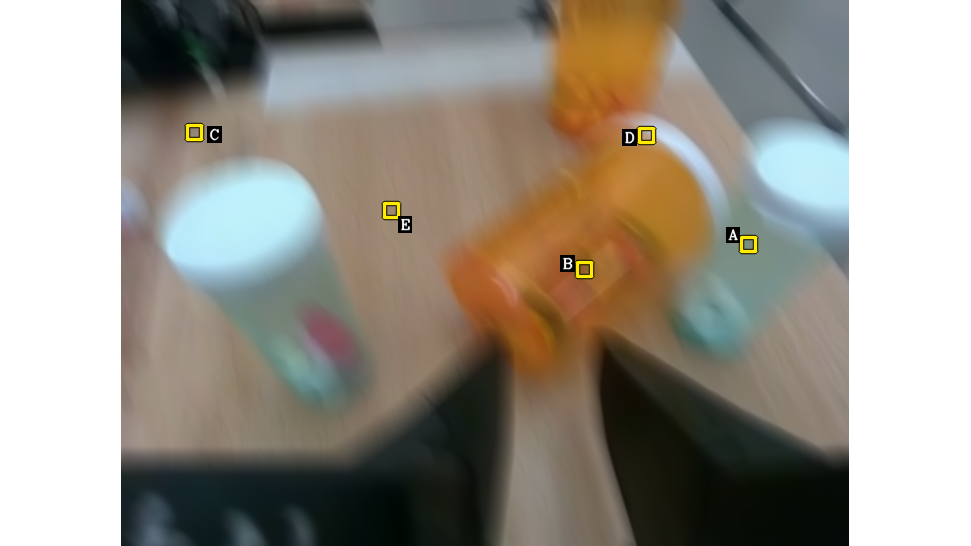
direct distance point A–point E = 4 inches
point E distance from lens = 7 inches
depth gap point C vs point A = 12 inches
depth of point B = 5 inches
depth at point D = 5 inches
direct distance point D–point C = 16 inches
